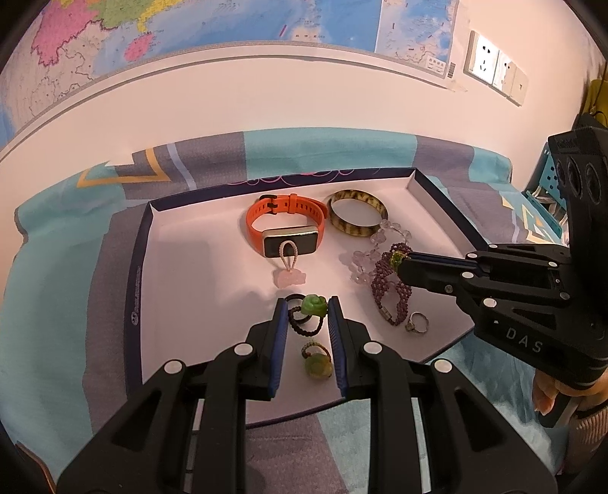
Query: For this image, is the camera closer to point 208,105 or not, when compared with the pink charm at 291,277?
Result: no
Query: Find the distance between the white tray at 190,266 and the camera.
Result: about 16.8 cm
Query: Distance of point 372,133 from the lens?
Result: about 29.1 cm
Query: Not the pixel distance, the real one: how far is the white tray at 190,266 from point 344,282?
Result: about 12.1 cm
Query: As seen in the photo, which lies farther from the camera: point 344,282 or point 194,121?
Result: point 194,121
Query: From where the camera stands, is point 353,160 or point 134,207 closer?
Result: point 134,207
